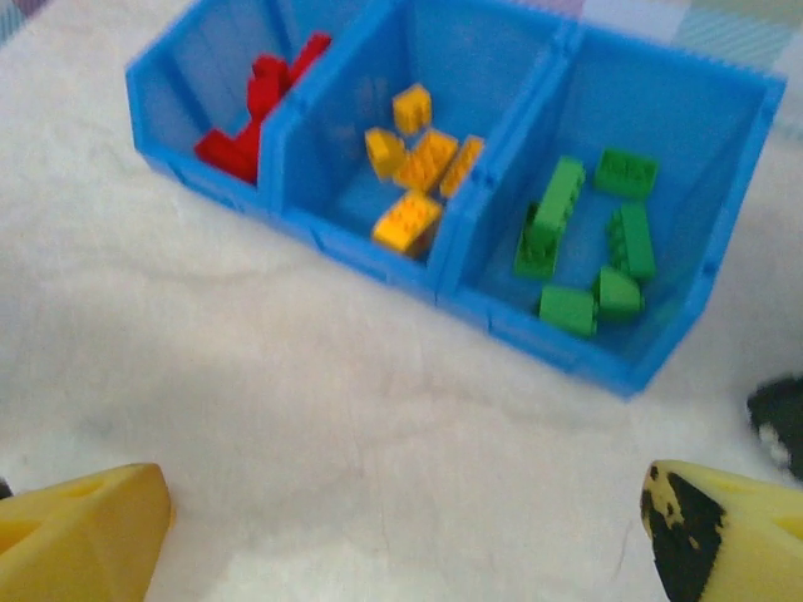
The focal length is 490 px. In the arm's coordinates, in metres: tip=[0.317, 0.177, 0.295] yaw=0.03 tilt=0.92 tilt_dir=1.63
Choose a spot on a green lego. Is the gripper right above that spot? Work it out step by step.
Green lego: at (622, 174)
Spot straight below the gripper: (419, 531)
Offset right in the image ≈ 0.186 m
Offset up in the image ≈ 0.278 m
Image right, in the arm's axes = (cos(yaw), sin(yaw)) = (cos(0.03), sin(0.03)) = (1.000, 0.030)
Image up, in the arm's axes = (-sin(yaw), cos(yaw)) = (-0.030, 1.000)
Move = offset right × image right + offset up × image up = 0.186 × (1.000, 0.030) + 0.278 × (-0.030, 1.000) = (0.178, 0.284) m
New position = tip + move = (0.317, 0.177) + (0.178, 0.284) = (0.495, 0.461) m
Length of the move = √(0.178² + 0.284²) = 0.335 m
Lined up (within 0.02 m)? 0.335 ≥ 0.02, so no
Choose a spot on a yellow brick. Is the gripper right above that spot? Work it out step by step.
Yellow brick: at (414, 103)
Spot straight below the gripper: (419, 531)
Offset right in the image ≈ 0.008 m
Offset up in the image ≈ 0.364 m
Image right, in the arm's axes = (cos(yaw), sin(yaw)) = (cos(0.03), sin(0.03)) = (1.000, 0.030)
Image up, in the arm's axes = (-sin(yaw), cos(yaw)) = (-0.030, 1.000)
Move = offset right × image right + offset up × image up = 0.008 × (1.000, 0.030) + 0.364 × (-0.030, 1.000) = (-0.003, 0.364) m
New position = tip + move = (0.317, 0.177) + (-0.003, 0.364) = (0.314, 0.541) m
Length of the move = √((-0.003)² + 0.364²) = 0.364 m
Lined up (within 0.02 m)? 0.364 ≥ 0.02, so no
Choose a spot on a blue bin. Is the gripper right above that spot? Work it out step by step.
Blue bin: at (693, 113)
Spot straight below the gripper: (419, 531)
Offset right in the image ≈ 0.225 m
Offset up in the image ≈ 0.290 m
Image right, in the arm's axes = (cos(yaw), sin(yaw)) = (cos(0.03), sin(0.03)) = (1.000, 0.030)
Image up, in the arm's axes = (-sin(yaw), cos(yaw)) = (-0.030, 1.000)
Move = offset right × image right + offset up × image up = 0.225 × (1.000, 0.030) + 0.290 × (-0.030, 1.000) = (0.216, 0.297) m
New position = tip + move = (0.317, 0.177) + (0.216, 0.297) = (0.533, 0.474) m
Length of the move = √(0.216² + 0.297²) = 0.367 m
Lined up (within 0.02 m)? 0.367 ≥ 0.02, so no
